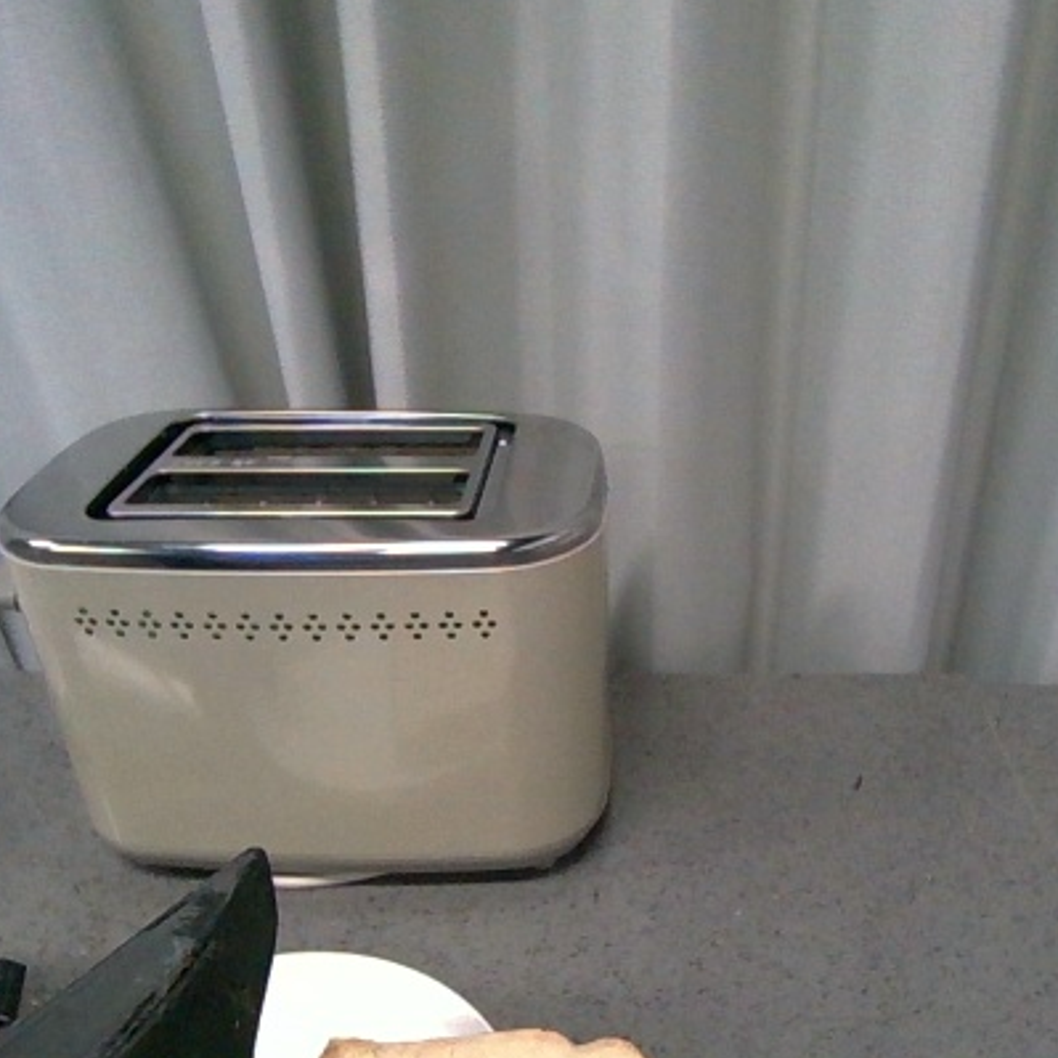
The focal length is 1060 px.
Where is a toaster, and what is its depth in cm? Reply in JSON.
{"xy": [319, 627], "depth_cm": 41.7}
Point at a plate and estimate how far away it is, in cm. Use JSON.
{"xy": [324, 998], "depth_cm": 43.1}
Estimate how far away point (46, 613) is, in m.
0.42
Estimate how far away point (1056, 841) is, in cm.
52.4
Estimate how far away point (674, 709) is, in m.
0.63
